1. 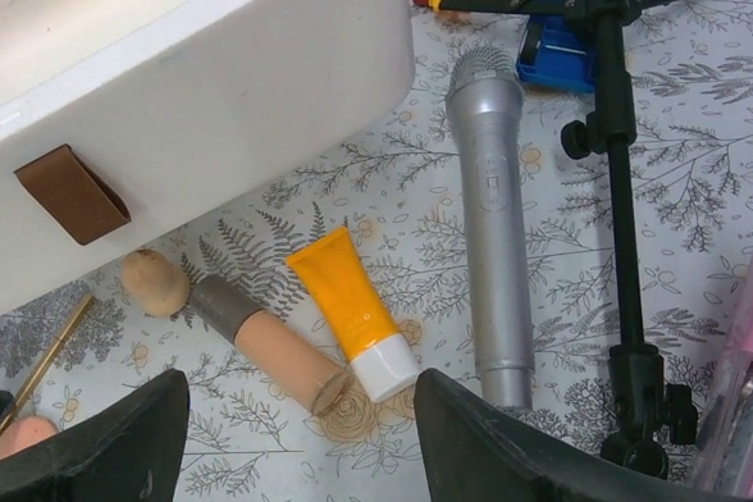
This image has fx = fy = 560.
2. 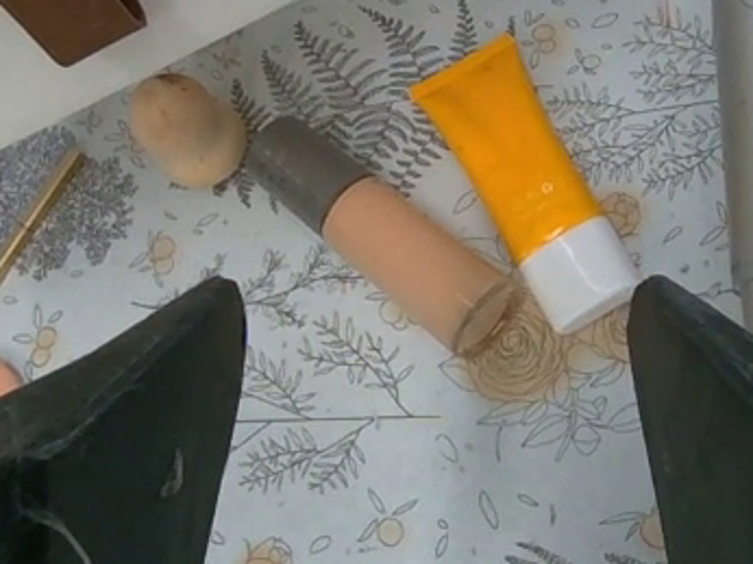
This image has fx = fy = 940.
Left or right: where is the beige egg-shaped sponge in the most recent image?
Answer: left
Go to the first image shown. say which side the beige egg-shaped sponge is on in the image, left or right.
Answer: left
